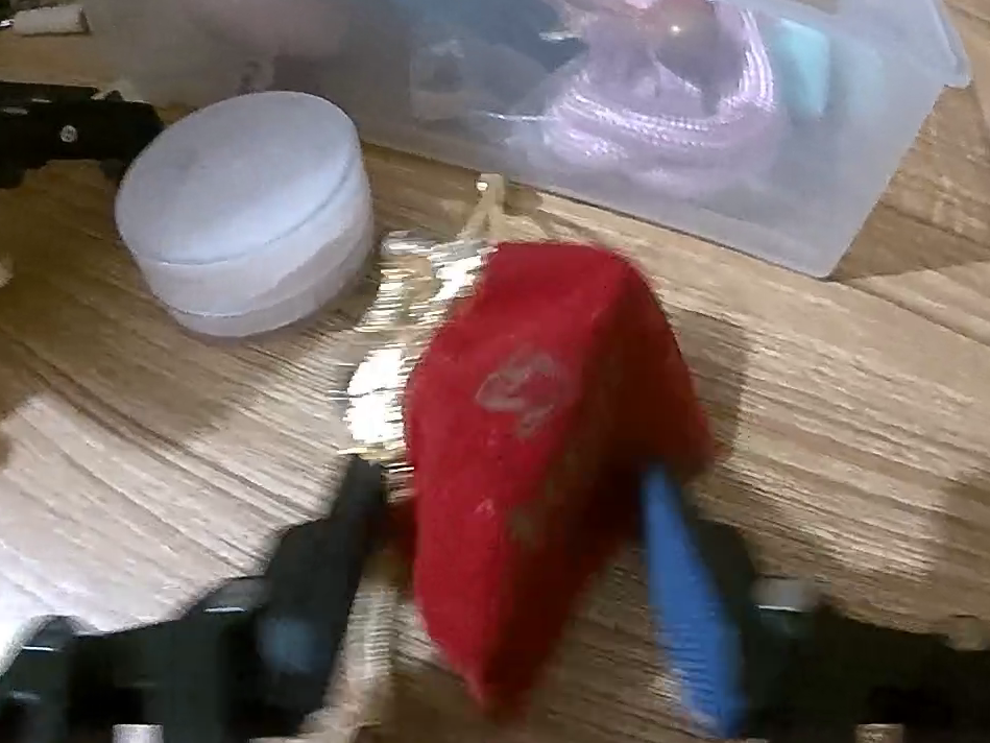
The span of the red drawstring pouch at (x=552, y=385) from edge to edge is 6.5 cm.
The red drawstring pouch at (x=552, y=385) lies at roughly 9.7 cm from the camera.
